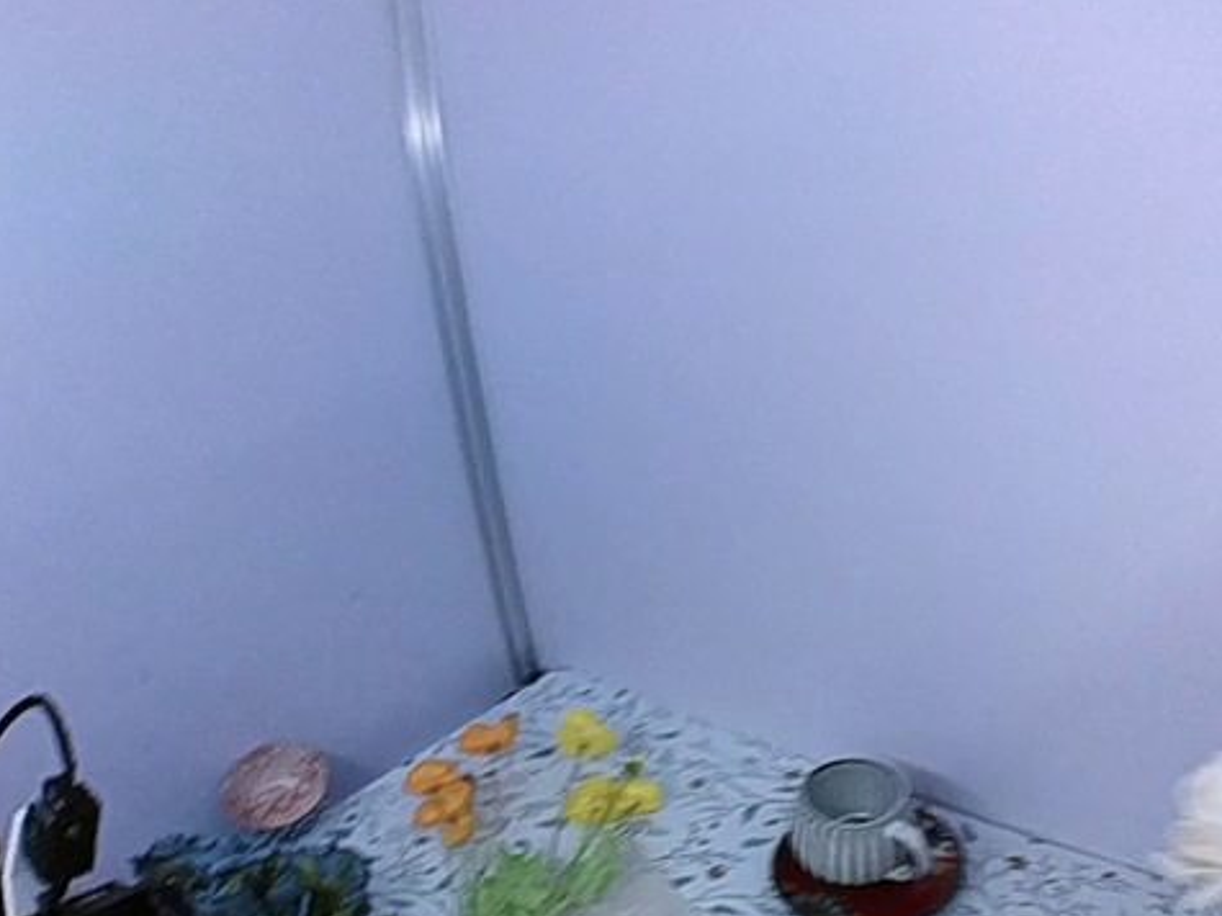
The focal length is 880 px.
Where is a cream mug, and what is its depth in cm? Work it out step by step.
Pixel: (857, 834)
Edges: (796, 822), (914, 822)
Size in pixels = 914 - 796 = 118 px
Actual size ~ 9.1 cm
Depth = focal length * actual size / size in pixels = 880 * 9.1 / 118 = 67.9 cm
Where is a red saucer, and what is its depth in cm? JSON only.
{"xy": [886, 906], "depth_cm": 63.3}
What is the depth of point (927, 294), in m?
0.583
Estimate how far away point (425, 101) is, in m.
0.818
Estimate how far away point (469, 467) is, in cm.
98.9
